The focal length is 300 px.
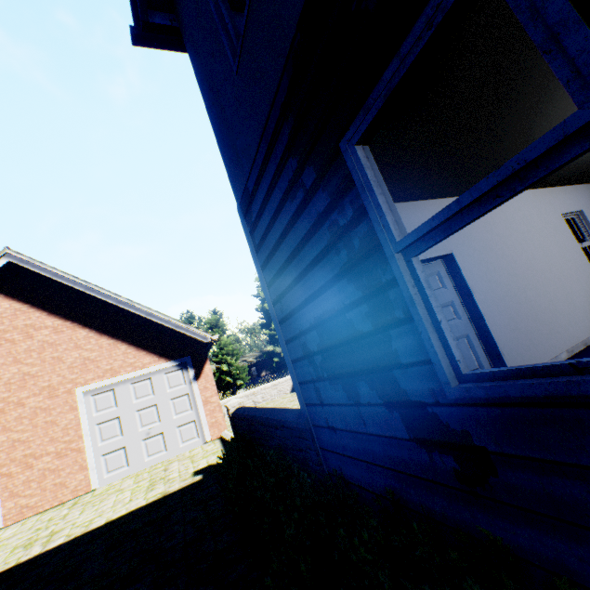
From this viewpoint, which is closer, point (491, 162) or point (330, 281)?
point (330, 281)

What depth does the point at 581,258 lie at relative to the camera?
6.24 m

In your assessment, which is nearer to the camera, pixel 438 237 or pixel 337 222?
pixel 438 237

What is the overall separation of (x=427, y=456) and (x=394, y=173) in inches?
129

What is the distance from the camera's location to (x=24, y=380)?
901cm

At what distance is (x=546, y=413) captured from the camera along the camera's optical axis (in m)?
1.15

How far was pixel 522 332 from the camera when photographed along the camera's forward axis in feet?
15.8

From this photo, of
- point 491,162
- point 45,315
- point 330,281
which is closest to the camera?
point 330,281

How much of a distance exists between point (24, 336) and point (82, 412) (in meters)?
2.98

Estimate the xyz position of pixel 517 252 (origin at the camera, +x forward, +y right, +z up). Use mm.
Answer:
(5482, 4105, 792)

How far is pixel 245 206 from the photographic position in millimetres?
3618

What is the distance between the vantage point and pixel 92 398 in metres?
9.50

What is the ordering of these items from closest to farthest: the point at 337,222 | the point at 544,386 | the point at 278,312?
the point at 544,386 < the point at 337,222 < the point at 278,312

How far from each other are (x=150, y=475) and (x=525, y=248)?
10888mm

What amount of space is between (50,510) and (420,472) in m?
10.9

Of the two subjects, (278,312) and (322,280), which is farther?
(278,312)

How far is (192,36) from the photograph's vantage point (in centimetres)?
407

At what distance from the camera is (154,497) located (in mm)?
6903

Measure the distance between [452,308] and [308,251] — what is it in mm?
3308

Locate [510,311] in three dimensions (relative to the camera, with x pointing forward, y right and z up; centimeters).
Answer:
(486, 353, -27)

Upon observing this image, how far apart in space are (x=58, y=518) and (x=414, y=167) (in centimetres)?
1095

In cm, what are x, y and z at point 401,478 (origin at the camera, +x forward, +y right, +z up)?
(203, 73, -125)

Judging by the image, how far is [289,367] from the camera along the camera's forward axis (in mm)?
3400
